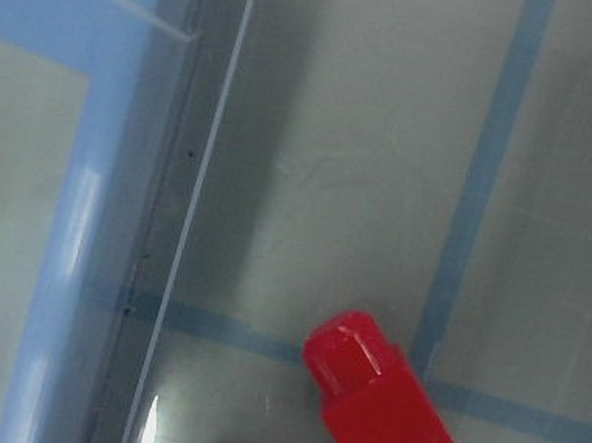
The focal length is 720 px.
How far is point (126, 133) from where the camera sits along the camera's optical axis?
0.729 ft

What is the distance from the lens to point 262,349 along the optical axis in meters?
0.25

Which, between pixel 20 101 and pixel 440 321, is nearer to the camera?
pixel 20 101

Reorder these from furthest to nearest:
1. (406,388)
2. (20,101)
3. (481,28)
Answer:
1. (481,28)
2. (406,388)
3. (20,101)

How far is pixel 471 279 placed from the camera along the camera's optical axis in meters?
0.24

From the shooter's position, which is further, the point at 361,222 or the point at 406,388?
the point at 361,222

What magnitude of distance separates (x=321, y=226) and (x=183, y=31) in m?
0.08

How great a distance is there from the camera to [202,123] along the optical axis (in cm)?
24.4

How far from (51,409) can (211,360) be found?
0.05m

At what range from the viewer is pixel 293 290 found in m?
0.25

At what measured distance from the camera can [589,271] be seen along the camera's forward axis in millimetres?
243

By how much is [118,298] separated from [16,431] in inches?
2.20

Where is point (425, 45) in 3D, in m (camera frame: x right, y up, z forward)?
(0.043, 0.058, 0.239)

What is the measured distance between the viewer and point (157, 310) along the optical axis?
24.9cm

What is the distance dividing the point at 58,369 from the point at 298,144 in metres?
0.10

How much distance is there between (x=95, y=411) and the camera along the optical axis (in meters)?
0.25

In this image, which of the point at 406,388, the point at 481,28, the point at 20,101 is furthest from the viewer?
the point at 481,28

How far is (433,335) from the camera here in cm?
24.6

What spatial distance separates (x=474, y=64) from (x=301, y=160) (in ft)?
0.21

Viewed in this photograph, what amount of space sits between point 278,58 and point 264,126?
22 millimetres

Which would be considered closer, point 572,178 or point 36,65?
point 36,65

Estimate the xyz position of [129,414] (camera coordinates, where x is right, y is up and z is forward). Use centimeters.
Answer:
(-5.8, -6.8, 25.1)

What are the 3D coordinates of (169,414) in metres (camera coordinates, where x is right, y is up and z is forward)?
(-0.044, -0.068, 0.251)
